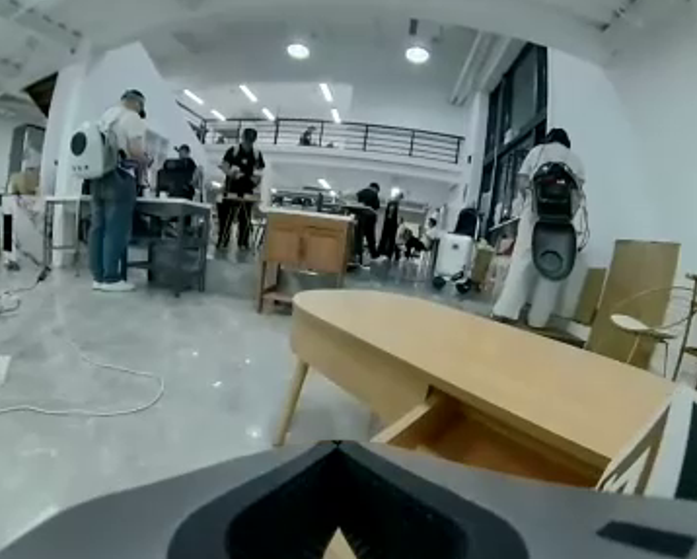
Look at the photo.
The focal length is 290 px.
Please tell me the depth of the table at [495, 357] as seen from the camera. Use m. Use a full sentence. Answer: From the look of it, the table at [495, 357] is 0.46 m from the camera.
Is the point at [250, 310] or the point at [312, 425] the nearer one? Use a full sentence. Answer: Between the point at [250, 310] and the point at [312, 425], the one more in the foreground is the point at [312, 425].
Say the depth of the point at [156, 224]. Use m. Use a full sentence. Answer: The estimated depth of the point at [156, 224] from the camera is 2.36 m.
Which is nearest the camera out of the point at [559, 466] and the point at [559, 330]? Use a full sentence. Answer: Weighing the point at [559, 466] against the point at [559, 330] for camera distance, the nearer is the point at [559, 466].
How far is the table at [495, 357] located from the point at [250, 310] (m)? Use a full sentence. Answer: The vector from the table at [495, 357] to the point at [250, 310] has a length of 1.90 m.
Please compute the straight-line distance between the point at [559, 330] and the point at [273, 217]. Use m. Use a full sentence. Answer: The point at [559, 330] and the point at [273, 217] are 2.39 m apart.
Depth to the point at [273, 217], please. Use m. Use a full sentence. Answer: The point at [273, 217] has a depth from the camera of 1.95 m.
